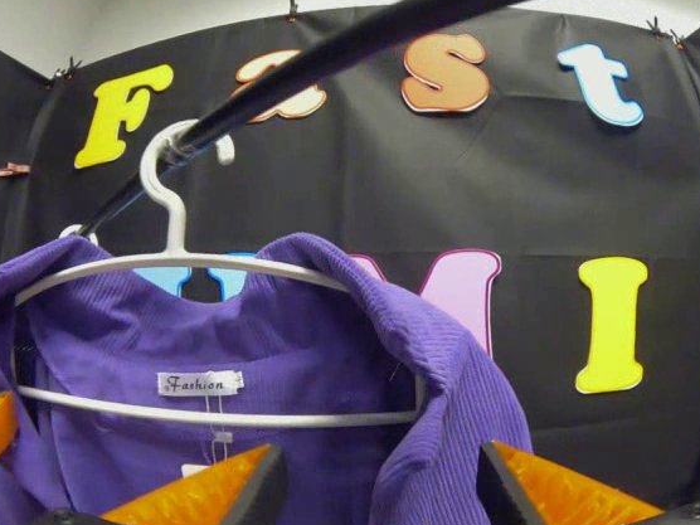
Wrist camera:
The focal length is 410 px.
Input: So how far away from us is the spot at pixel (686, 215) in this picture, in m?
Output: 0.682 m
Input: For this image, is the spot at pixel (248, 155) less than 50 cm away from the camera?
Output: no
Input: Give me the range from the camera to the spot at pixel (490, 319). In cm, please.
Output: 70.3 cm
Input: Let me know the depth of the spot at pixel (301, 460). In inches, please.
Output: 7.9 in
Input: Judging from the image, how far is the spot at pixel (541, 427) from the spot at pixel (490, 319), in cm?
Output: 26.8 cm
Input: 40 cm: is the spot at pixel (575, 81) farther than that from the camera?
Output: yes
